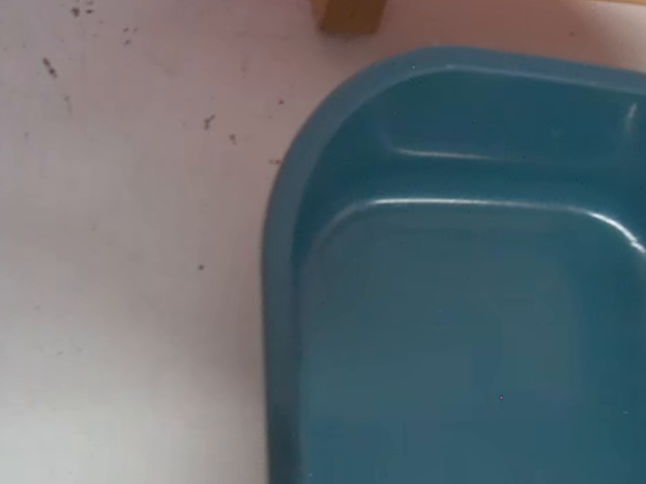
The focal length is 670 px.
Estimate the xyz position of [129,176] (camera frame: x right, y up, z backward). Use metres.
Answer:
(-0.049, 0.014, -0.201)

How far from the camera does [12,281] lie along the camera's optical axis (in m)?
0.189

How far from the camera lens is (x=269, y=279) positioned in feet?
0.458

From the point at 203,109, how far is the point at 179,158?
1.5cm

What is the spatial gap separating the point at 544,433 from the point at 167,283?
0.123m

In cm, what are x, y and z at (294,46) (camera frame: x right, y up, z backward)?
(-0.6, 5.2, -21.8)

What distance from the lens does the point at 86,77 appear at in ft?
0.669

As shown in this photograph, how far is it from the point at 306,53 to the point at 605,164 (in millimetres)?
97

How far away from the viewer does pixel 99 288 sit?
19.3 cm

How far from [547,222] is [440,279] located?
4.5 cm

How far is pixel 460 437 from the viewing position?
0.664 ft

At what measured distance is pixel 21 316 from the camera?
188mm

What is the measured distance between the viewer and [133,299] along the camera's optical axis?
0.636 ft

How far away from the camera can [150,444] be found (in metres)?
0.187

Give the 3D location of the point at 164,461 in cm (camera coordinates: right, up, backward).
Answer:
(-4.1, -5.6, -18.6)

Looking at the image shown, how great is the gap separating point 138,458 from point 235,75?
0.104 m

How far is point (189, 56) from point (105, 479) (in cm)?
11.0

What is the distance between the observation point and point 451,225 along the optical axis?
216 millimetres
